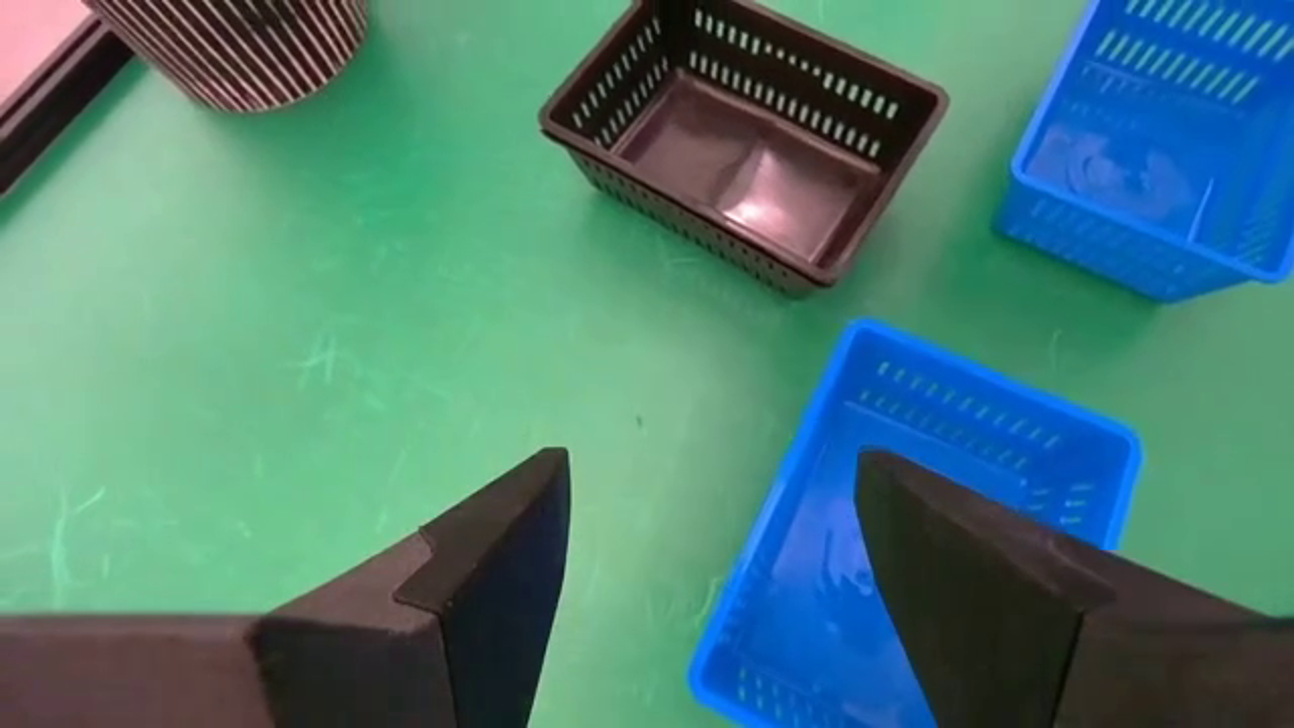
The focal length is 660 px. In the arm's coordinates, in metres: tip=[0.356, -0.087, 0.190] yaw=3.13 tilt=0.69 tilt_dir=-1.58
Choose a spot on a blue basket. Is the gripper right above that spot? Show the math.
Blue basket: at (801, 660)
Going straight down, the gripper lands at: (678, 561)
Gap right in the image ≈ 0.050 m
Gap up in the image ≈ -0.040 m
Image right, in the arm's axes = (cos(yaw), sin(yaw)) = (cos(3.13), sin(3.13)) = (-1.000, 0.012)
Image up, in the arm's axes = (-sin(yaw), cos(yaw)) = (-0.012, -1.000)
Move = gap right * image right + gap up * image up = 0.050 * (-1.000, 0.012) + (-0.040) * (-0.012, -1.000) = (-0.050, 0.041) m
Target = tip + move = (0.356, -0.087) + (-0.050, 0.041) = (0.306, -0.046) m
Distance to move = sqrt((-0.050)^2 + 0.041^2) = 0.065 m
Lined up (within 0.02 m)? 0.065 >= 0.02, so no
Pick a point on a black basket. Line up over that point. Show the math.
Black basket: at (738, 124)
Going straight down, the gripper lands at: (678, 561)
Gap right in the image ≈ 0.036 m
Gap up in the image ≈ 0.228 m
Image right, in the arm's axes = (cos(yaw), sin(yaw)) = (cos(3.13), sin(3.13)) = (-1.000, 0.012)
Image up, in the arm's axes = (-sin(yaw), cos(yaw)) = (-0.012, -1.000)
Move = gap right * image right + gap up * image up = 0.036 * (-1.000, 0.012) + 0.228 * (-0.012, -1.000) = (-0.039, -0.228) m
Target = tip + move = (0.356, -0.087) + (-0.039, -0.228) = (0.317, -0.315) m
Distance to move = sqrt((-0.039)^2 + (-0.228)^2) = 0.231 m
Already lined up (within 0.02 m)? 0.231 >= 0.02, so no
